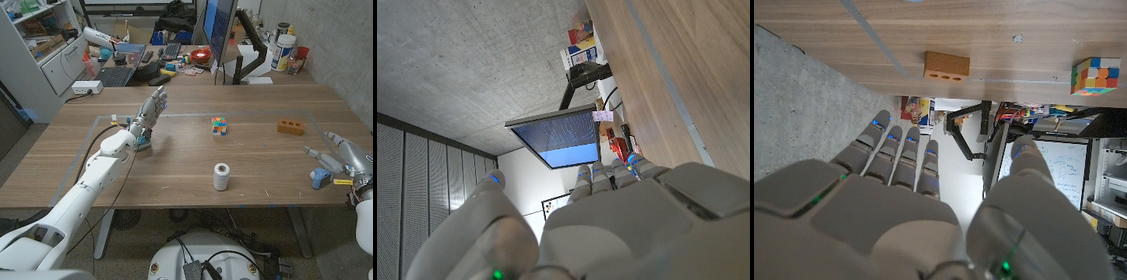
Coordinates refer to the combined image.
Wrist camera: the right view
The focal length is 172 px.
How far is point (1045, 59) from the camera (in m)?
0.364
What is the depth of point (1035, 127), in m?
2.164
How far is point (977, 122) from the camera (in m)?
2.403
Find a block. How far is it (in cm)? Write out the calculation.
Position in the image: (947, 64)
Endpoints: (924, 64), (969, 69)
Span in the image = √((969 − 924)² + (69 − 64)²) = 45 px
True span ≈ 10.1 cm
Depth = focal length × true span ÷ span in the image = 172 × 10.1 ÷ 45 = 38.6 cm
